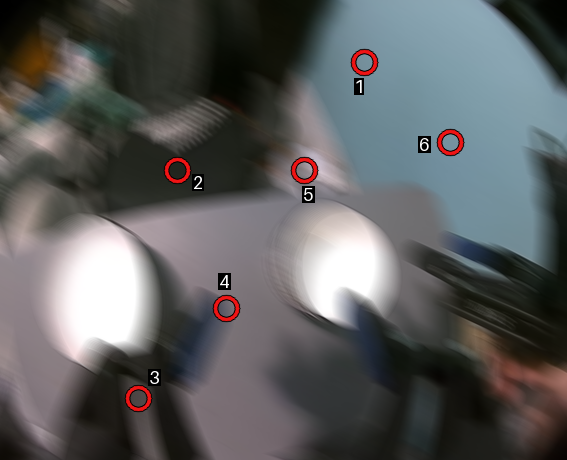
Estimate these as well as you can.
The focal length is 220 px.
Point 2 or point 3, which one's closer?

point 3

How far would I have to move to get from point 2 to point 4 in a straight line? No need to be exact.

about 43 centimeters

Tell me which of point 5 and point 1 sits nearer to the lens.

point 1

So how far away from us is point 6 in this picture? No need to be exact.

about 30 centimeters

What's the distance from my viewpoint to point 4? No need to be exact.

about 24 centimeters

